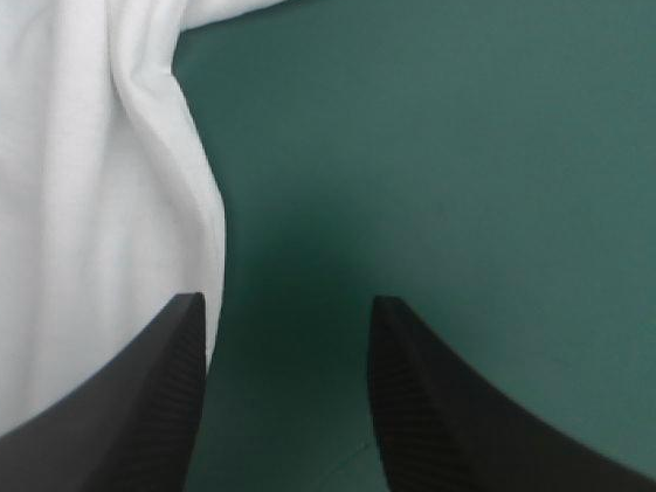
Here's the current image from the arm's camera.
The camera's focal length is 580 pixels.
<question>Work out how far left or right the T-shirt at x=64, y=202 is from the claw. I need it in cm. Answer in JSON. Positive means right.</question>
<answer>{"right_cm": -6.1}</answer>
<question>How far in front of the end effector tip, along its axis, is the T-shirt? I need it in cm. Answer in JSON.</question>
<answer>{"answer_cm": 4.5}</answer>
